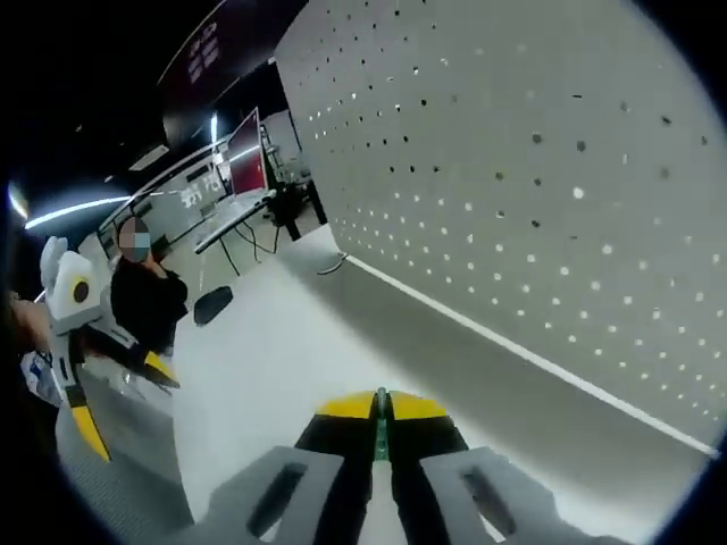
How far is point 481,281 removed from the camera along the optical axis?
19.1 centimetres

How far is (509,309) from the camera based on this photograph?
17.9 centimetres

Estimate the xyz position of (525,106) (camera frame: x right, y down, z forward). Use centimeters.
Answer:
(7.8, -9.2, 8.4)

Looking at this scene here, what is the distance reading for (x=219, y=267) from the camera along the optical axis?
111.30 inches

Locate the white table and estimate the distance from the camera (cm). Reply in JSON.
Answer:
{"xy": [284, 352], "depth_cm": 27.0}

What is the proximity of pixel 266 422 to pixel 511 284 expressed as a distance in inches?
10.26

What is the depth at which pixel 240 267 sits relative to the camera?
2575 mm

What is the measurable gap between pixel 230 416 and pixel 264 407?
0.168 feet

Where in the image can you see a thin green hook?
(382,437)

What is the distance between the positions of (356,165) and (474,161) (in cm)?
14.4

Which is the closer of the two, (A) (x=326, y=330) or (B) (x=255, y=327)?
(A) (x=326, y=330)

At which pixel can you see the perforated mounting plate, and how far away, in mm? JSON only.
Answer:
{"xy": [534, 170], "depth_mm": 105}

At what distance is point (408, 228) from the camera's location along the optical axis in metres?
0.23

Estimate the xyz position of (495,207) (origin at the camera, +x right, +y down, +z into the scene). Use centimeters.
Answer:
(7.8, -4.8, 14.2)

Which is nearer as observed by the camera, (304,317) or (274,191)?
(304,317)

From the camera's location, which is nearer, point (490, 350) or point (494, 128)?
point (494, 128)

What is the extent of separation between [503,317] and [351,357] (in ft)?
0.51

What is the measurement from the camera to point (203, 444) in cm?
16.9

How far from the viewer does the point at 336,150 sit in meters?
0.25

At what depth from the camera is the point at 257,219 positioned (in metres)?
3.76
